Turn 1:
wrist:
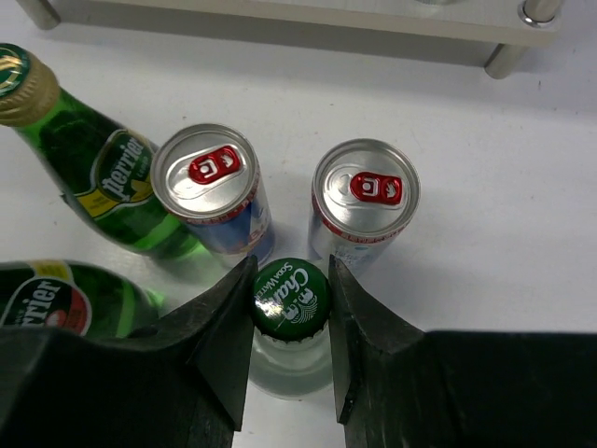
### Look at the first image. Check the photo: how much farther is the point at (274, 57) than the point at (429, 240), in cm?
6 centimeters behind.

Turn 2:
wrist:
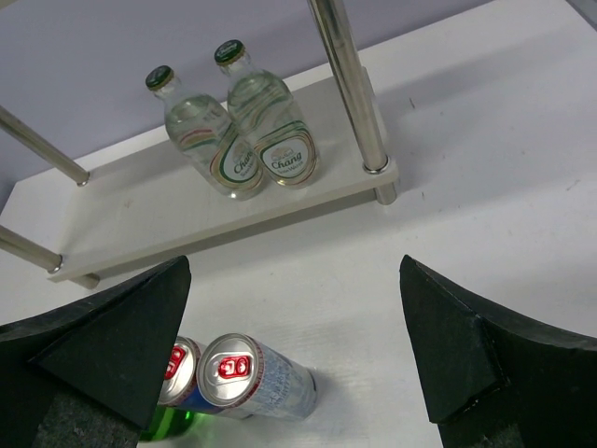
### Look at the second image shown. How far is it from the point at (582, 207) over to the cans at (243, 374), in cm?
I'd say 36 centimeters.

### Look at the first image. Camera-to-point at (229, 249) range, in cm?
Approximately 22 centimeters.

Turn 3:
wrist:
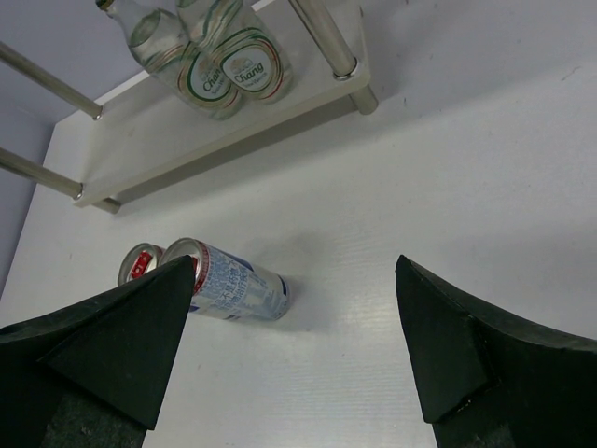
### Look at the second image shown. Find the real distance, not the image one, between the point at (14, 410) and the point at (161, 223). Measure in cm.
I'd say 44 centimeters.

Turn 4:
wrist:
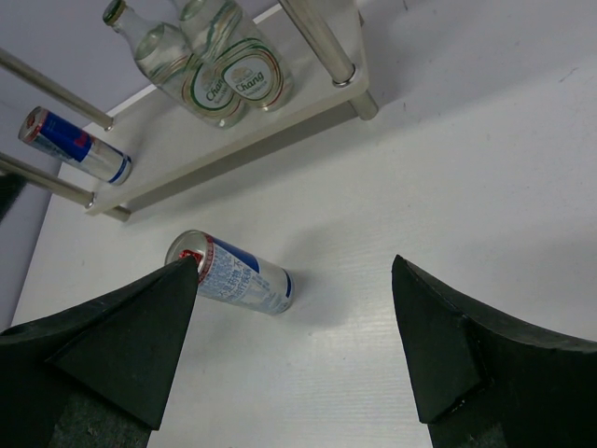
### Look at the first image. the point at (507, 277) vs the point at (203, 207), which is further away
Farther: the point at (507, 277)

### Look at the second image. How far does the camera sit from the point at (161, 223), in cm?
About 48 centimeters.

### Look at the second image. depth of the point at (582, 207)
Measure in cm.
Somewhere near 36 centimeters.

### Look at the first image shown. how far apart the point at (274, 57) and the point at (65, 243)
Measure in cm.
Straight line: 25 centimeters.

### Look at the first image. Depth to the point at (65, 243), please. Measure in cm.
That's 30 centimeters.

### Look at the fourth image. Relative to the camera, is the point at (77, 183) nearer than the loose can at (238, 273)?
No

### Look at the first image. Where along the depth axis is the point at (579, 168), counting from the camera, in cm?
33 centimeters or so.

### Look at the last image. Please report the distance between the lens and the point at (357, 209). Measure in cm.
39 centimeters from the camera.

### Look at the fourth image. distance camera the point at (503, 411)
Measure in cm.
Depth: 6 centimeters.

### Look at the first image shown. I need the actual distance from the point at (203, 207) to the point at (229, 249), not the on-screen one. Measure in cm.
Just about 5 centimeters.

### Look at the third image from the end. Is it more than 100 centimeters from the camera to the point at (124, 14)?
No

